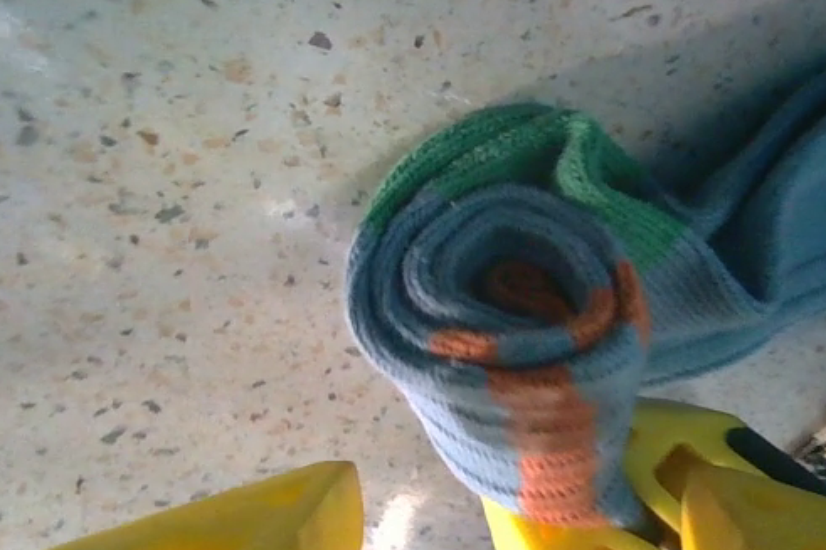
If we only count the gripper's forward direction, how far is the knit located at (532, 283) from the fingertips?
2.0 cm
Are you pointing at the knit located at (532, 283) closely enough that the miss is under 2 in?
Yes
